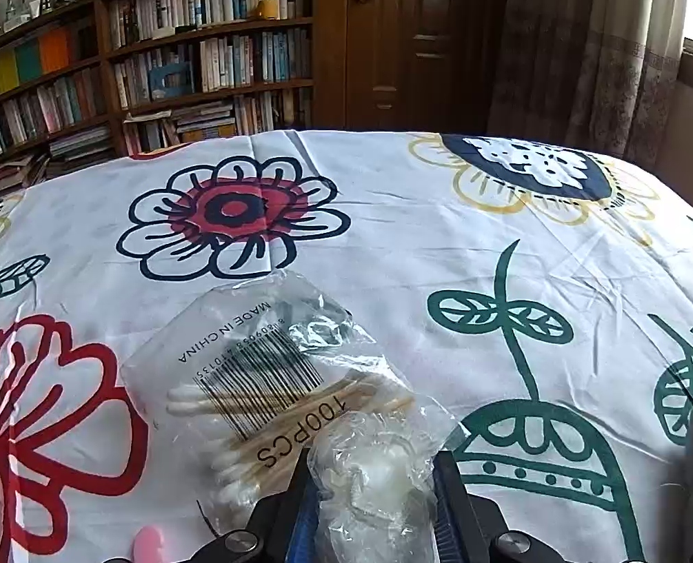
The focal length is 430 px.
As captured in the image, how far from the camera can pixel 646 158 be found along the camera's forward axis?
3.661 feet

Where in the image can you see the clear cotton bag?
(377, 514)

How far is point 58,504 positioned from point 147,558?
4.5 cm

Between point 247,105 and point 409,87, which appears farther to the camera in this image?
point 409,87

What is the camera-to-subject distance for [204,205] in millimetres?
272

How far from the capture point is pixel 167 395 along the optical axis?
0.125 meters

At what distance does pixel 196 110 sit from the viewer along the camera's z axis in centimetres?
149.4

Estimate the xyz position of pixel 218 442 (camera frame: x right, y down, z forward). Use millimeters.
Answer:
(-41, 49, 123)

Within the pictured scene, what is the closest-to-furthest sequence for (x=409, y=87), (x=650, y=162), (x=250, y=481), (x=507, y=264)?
(x=250, y=481)
(x=507, y=264)
(x=650, y=162)
(x=409, y=87)

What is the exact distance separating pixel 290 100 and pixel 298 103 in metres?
0.034

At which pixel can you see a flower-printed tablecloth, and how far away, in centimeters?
(374, 241), 23.5 centimeters

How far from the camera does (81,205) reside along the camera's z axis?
29.0 cm

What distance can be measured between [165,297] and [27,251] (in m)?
0.156

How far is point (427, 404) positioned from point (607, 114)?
147.0cm

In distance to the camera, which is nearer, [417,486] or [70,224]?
[417,486]

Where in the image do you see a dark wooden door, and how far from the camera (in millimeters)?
(394,6), 1541 millimeters

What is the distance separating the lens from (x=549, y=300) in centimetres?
20.0

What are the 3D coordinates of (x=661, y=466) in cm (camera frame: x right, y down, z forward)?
(12.7, 6.9, 12.3)

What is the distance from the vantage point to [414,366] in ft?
0.541

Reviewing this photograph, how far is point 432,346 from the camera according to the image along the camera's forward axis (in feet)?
0.568

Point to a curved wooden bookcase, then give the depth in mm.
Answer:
(145, 70), 1375 mm
